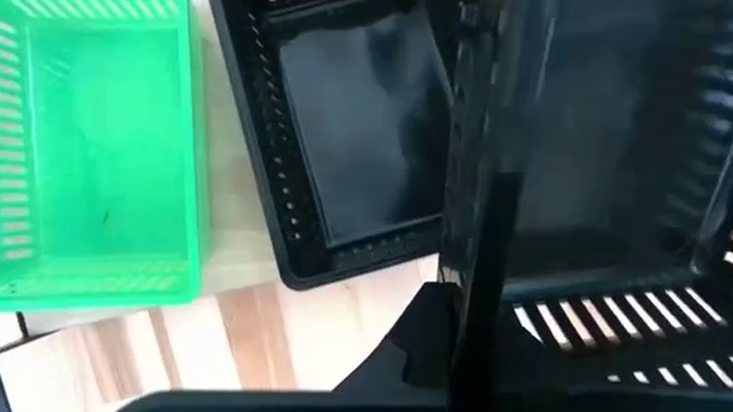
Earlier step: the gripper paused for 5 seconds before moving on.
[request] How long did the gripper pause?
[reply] 5 seconds
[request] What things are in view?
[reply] Plastic baskets, a wooden surface, dark gripper parts
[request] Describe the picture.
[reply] A close view from above shows a green plastic basket on the left and black slotted baskets to its right, over a light wood-grain surface, with dark gripper parts at the bottom.
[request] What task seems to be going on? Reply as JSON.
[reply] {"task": "handling plastic baskets"}
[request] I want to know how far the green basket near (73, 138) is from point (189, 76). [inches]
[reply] Approximately 4.2 in.
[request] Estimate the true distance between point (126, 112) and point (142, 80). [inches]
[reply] Looks like 0.8 in.
